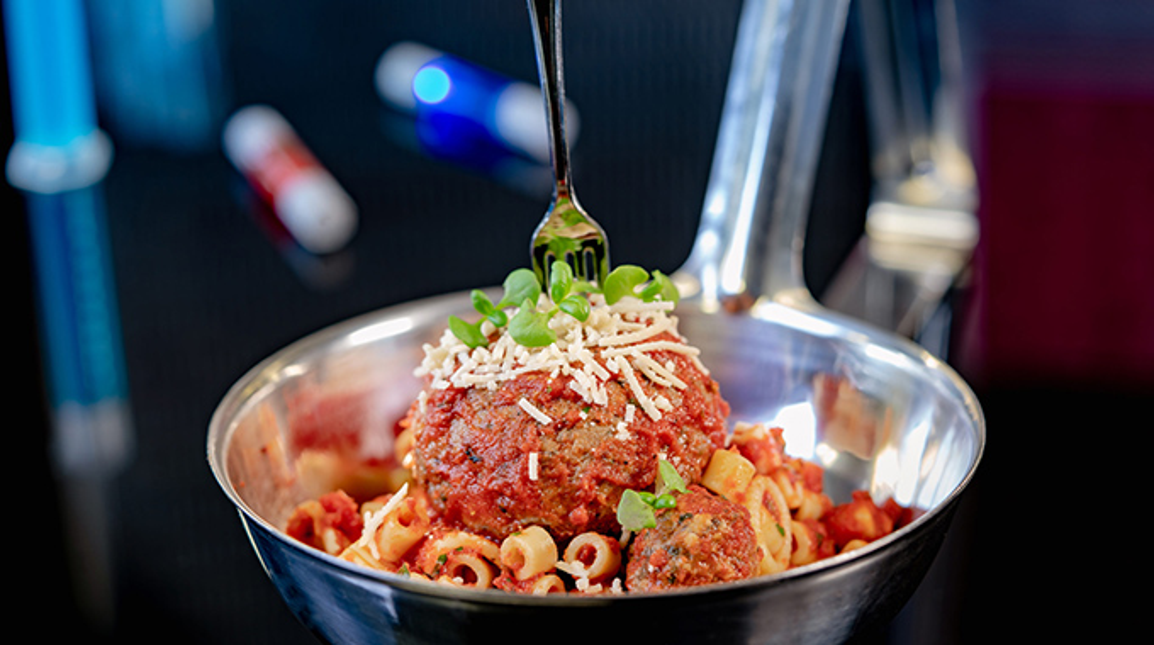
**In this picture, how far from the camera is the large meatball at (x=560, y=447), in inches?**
Looks like 16.1 in.

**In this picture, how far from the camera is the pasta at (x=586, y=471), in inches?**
Looks like 16.0 in.

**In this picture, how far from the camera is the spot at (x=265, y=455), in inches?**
Looks like 17.5 in.

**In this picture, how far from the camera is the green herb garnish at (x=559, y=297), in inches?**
Looks like 16.5 in.

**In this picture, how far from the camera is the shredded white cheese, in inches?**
Looks like 16.2 in.

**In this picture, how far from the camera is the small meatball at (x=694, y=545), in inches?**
Looks like 15.2 in.

